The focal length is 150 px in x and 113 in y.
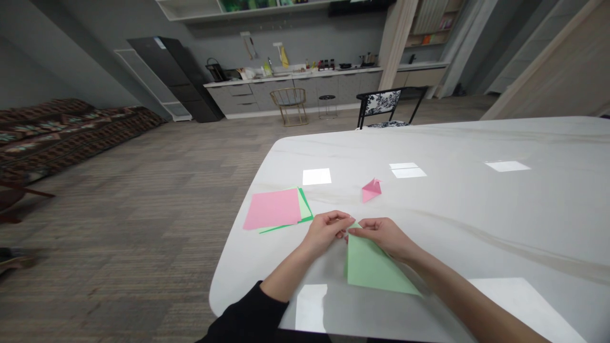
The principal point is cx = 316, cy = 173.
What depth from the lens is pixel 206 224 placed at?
1.18 meters

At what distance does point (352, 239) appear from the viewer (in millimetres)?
295

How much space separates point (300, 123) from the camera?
278.8cm

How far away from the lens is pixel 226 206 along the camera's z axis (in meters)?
1.29

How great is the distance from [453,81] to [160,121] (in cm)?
656.5

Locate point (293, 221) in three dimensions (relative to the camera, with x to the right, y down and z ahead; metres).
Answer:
(-0.061, 0.169, 0.402)

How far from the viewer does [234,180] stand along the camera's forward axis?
61.91 inches

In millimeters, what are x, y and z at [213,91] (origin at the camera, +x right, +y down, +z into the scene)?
(-2070, -2184, 3039)

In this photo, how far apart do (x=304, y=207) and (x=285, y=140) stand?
49.7 centimetres

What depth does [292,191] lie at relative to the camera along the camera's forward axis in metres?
0.49

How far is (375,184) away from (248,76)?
379.6 centimetres

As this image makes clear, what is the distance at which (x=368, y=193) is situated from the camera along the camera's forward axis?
447 mm

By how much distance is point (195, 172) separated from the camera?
1.83 metres

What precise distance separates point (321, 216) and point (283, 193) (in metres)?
0.21

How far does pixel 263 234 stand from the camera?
15.07 inches

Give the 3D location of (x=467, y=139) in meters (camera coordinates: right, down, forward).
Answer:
(1.889, -0.559, 1.888)
